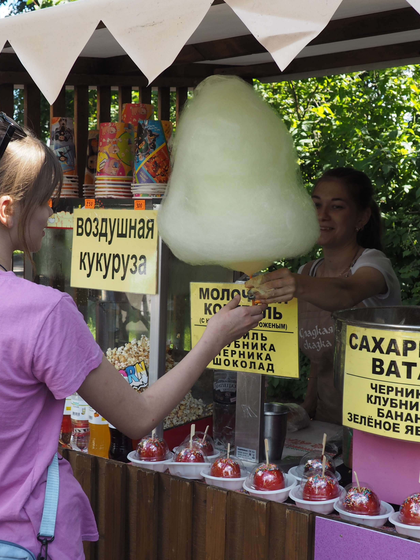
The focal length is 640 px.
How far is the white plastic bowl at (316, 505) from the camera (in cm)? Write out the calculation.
Opposite edges: (289, 492), (333, 508)
Real size ≈ 10.7 cm
Size in the image = sqrt((333 - 289)^2 + (508 - 492)^2) = 47 px
Depth = focal length * real size / size in the image = 640 * 10.7 / 47 = 145.7 cm
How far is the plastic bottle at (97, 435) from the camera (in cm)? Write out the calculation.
Opposite edges: (90, 406), (90, 454)
Real size ≈ 14.3 cm
Size in the image = 454 - 406 = 48 px
Depth = focal length * real size / size in the image = 640 * 14.3 / 48 = 190.7 cm
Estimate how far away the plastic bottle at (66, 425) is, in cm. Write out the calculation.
Opposite edges: (69, 396), (63, 447)
Real size ≈ 16.2 cm
Size in the image = sqrt((69 - 63)^2 + (447 - 396)^2) = 51 px
Depth = focal length * real size / size in the image = 640 * 16.2 / 51 = 203.3 cm
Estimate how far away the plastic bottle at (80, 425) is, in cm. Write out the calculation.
Opposite edges: (77, 394), (76, 450)
Real size ≈ 17.2 cm
Size in the image = sqrt((77 - 76)^2 + (450 - 394)^2) = 56 px
Depth = focal length * real size / size in the image = 640 * 17.2 / 56 = 196.6 cm
